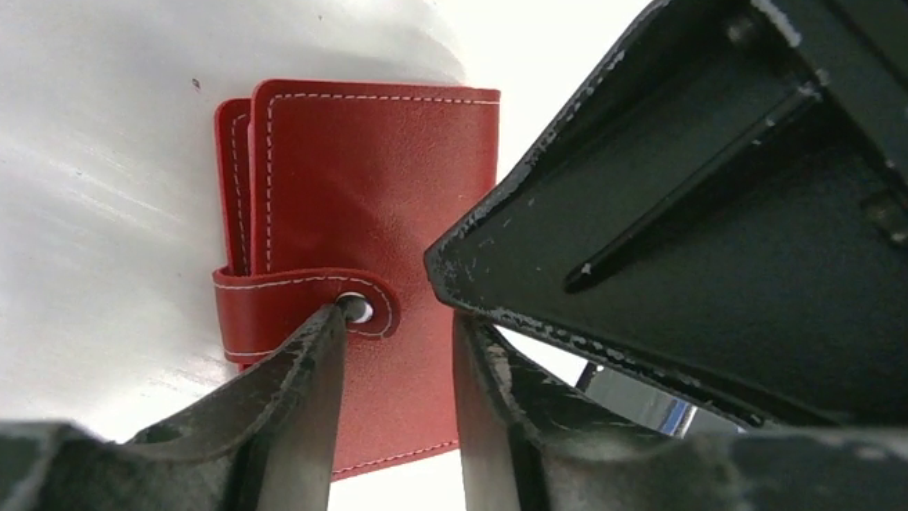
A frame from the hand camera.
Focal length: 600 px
### How far past the fingertips, in the pointing direction, is the red card holder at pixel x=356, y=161? Give it in millimeters. No need to be exact. Digits only.
23

### Is the arm lined up on the red card holder, give or take 12 mm? True or false?
False.

